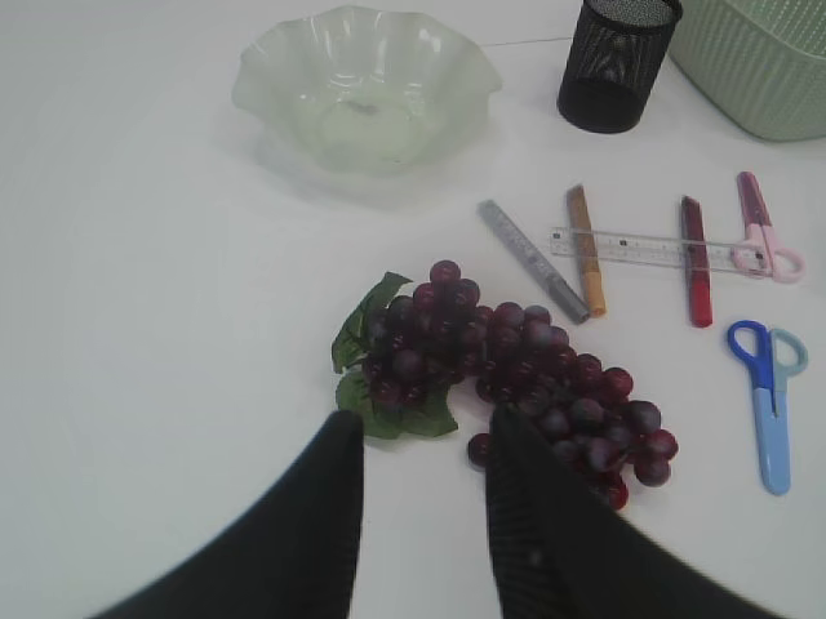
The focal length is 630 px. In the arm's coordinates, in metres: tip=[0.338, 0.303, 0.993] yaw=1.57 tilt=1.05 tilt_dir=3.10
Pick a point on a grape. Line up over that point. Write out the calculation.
Grape: at (652, 470)
Where the gripper would land: below the image
Gap right in the image ≈ 0.140 m
Gap up in the image ≈ 0.090 m
Image right, in the arm's axes = (cos(yaw), sin(yaw)) = (cos(1.57), sin(1.57)) = (0.001, 1.000)
Image up, in the arm's axes = (-sin(yaw), cos(yaw)) = (-1.000, 0.001)
Move = gap right × image right + gap up × image up = 0.140 × (0.001, 1.000) + 0.090 × (-1.000, 0.001) = (-0.090, 0.140) m
Goal = tip + move = (0.338, 0.303) + (-0.090, 0.140) = (0.248, 0.443) m
Distance to move = √((-0.090)² + 0.140²) = 0.166 m
Lined up already (within 0.02 m)? 0.166 ≥ 0.02, so no
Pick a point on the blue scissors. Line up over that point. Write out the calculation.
Blue scissors: at (769, 374)
Where the gripper would land: below the image
Gap right in the image ≈ 0.244 m
Gap up in the image ≈ 0.169 m
Image right, in the arm's axes = (cos(yaw), sin(yaw)) = (cos(1.57), sin(1.57)) = (0.001, 1.000)
Image up, in the arm's axes = (-sin(yaw), cos(yaw)) = (-1.000, 0.001)
Move = gap right × image right + gap up × image up = 0.244 × (0.001, 1.000) + 0.169 × (-1.000, 0.001) = (-0.169, 0.244) m
Goal = tip + move = (0.338, 0.303) + (-0.169, 0.244) = (0.169, 0.547) m
Distance to move = √((-0.169)² + 0.244²) = 0.297 m
Lined up already (within 0.02 m)? 0.297 ≥ 0.02, so no
